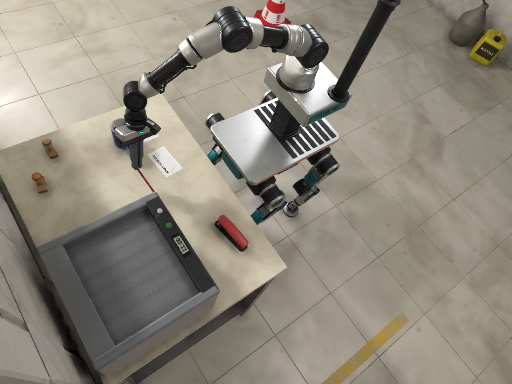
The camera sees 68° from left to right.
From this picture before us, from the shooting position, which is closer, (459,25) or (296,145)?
(296,145)

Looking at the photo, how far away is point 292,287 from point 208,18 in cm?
228.3

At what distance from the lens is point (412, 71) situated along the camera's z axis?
3318 mm

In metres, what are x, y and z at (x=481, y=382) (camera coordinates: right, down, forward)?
(1.245, 1.051, 2.096)

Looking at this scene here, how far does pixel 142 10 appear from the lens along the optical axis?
3024 millimetres

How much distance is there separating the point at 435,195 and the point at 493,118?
112.5 centimetres

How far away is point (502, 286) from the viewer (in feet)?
7.96

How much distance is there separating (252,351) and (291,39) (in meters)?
1.50

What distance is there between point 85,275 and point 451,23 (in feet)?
13.66

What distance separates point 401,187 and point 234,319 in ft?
4.88

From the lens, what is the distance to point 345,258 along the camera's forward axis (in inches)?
90.72

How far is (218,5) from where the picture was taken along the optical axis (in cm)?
324.0

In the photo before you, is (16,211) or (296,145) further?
(296,145)

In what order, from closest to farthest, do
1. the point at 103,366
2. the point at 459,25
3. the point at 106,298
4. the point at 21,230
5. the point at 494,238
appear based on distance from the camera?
the point at 103,366 < the point at 106,298 < the point at 21,230 < the point at 494,238 < the point at 459,25

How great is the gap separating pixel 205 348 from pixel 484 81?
332.1 centimetres

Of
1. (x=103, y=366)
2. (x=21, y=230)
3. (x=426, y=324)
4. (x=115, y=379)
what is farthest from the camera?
(x=426, y=324)

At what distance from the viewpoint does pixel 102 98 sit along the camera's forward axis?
2530mm

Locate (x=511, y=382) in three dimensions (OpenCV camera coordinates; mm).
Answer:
(1433, 1068, 2130)

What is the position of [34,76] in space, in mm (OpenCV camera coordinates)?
(-1463, -763, 2509)

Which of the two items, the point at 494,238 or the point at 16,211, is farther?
the point at 494,238

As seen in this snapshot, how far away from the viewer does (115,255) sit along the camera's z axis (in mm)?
1079

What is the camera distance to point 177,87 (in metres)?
2.71

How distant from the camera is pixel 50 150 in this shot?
1.38 metres
